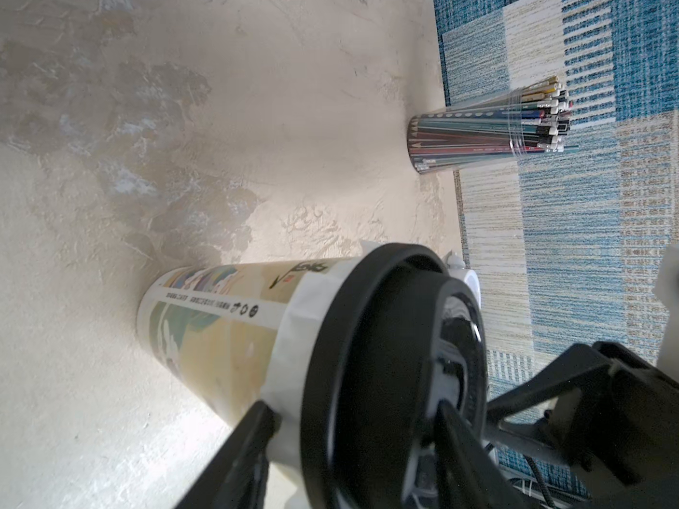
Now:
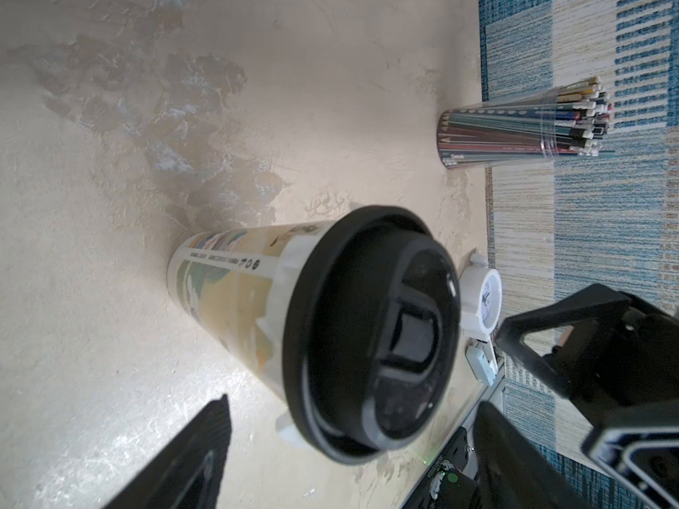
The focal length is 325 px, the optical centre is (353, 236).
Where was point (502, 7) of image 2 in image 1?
[457, 16]
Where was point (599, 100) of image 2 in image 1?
[561, 97]
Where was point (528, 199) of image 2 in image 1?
[496, 199]
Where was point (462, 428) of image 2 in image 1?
hidden
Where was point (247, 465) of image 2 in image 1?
out of view
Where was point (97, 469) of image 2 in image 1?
out of view
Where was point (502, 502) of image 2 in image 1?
on the gripper
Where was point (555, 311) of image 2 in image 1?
moved
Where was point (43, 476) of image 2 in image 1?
out of view
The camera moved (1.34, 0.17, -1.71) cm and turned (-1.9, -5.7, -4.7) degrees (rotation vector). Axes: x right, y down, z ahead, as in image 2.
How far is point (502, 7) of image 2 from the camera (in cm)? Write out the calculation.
In image 1: (457, 16)
Lens distortion: small, but non-square pixels can throw off triangulation
Estimated depth ≈ 58.6 cm
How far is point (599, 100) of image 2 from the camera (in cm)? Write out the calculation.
In image 1: (561, 97)
Lens distortion: small, but non-square pixels can throw off triangulation
Estimated depth ≈ 36.0 cm
